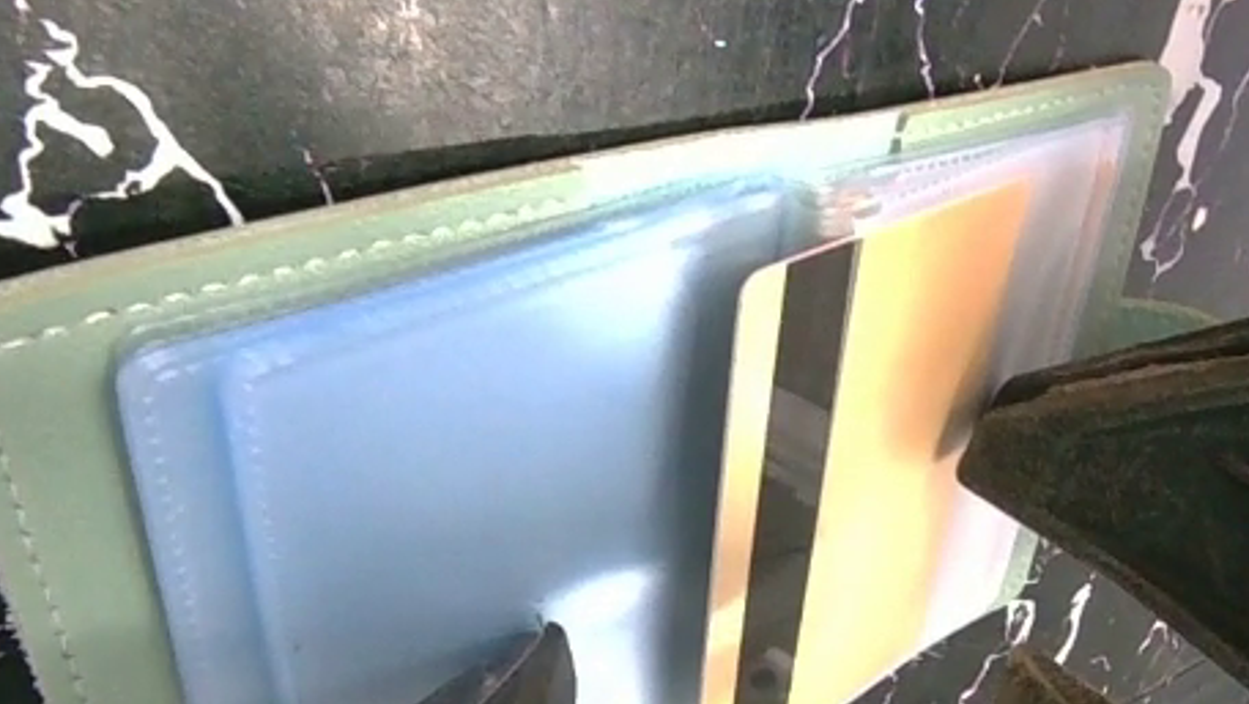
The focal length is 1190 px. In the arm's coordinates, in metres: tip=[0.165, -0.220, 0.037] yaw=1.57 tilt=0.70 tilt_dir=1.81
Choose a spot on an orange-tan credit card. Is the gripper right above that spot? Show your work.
Orange-tan credit card: pixel (894, 431)
Spot straight below the gripper: (684, 572)
Gap right in the image ≈ 0.036 m
Gap up in the image ≈ 0.008 m
Image right, in the arm's axes = (cos(yaw), sin(yaw)) = (cos(1.57), sin(1.57)) = (0.001, 1.000)
Image up, in the arm's axes = (-sin(yaw), cos(yaw)) = (-1.000, 0.001)
Move = gap right × image right + gap up × image up = 0.036 × (0.001, 1.000) + 0.008 × (-1.000, 0.001) = (-0.008, 0.036) m
New position = tip + move = (0.165, -0.220) + (-0.008, 0.036) = (0.157, -0.184) m
Distance to move = √((-0.008)² + 0.036²) = 0.037 m
Lined up (within 0.02 m)? 0.037 ≥ 0.02, so no
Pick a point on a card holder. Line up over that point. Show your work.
Card holder: pixel (20, 431)
Spot straight below the gripper: (684, 572)
Gap right in the image ≈ -0.062 m
Gap up in the image ≈ 0.054 m
Image right, in the arm's axes = (cos(yaw), sin(yaw)) = (cos(1.57), sin(1.57)) = (0.001, 1.000)
Image up, in the arm's axes = (-sin(yaw), cos(yaw)) = (-1.000, 0.001)
Move = gap right × image right + gap up × image up = -0.062 × (0.001, 1.000) + 0.054 × (-1.000, 0.001) = (-0.054, -0.062) m
New position = tip + move = (0.165, -0.220) + (-0.054, -0.062) = (0.111, -0.282) m
Distance to move = √((-0.054)² + (-0.062)²) = 0.082 m
Lined up to begin with (within 0.02 m)? 0.082 ≥ 0.02, so no
